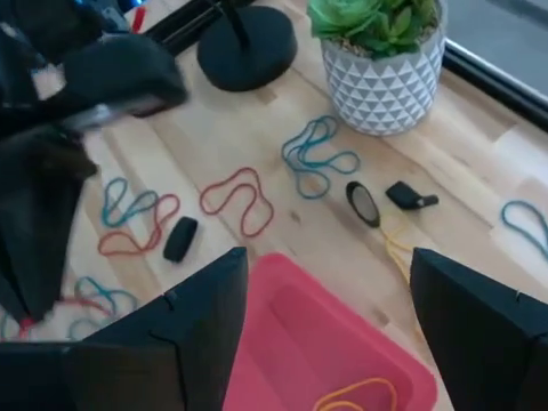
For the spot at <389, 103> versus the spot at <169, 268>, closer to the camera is the spot at <389, 103>.
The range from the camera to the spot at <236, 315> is 9 centimeters.
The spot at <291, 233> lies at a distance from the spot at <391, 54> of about 21 centimeters.
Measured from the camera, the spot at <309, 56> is 54 centimeters away.
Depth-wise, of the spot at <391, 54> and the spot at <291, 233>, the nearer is the spot at <391, 54>.
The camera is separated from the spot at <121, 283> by 46 centimeters.
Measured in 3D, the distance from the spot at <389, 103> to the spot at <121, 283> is 38 centimeters.
